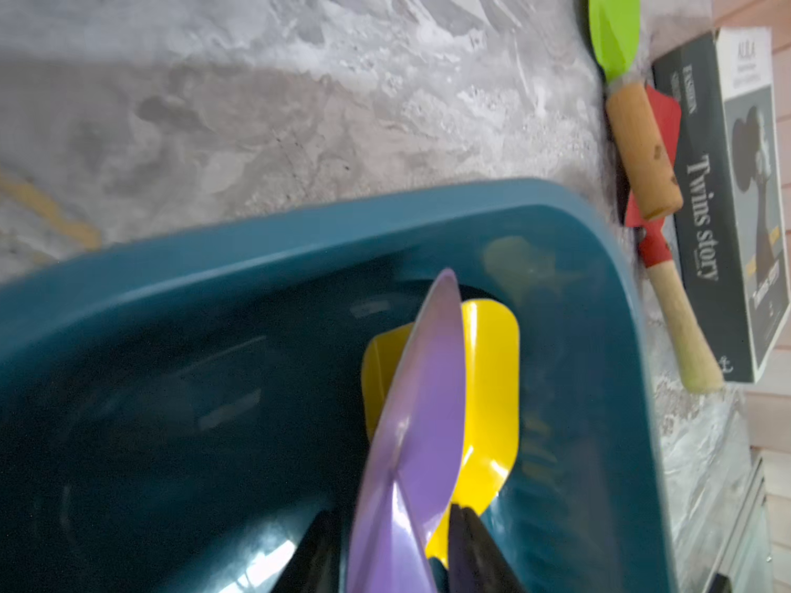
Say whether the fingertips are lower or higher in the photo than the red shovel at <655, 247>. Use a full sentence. The fingertips are lower in the photo.
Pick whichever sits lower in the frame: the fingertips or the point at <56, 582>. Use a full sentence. The point at <56, 582> is lower in the frame.
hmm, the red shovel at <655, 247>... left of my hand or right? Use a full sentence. Compared with the jaws, the red shovel at <655, 247> is off to the right.
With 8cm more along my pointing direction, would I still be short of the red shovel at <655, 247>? yep
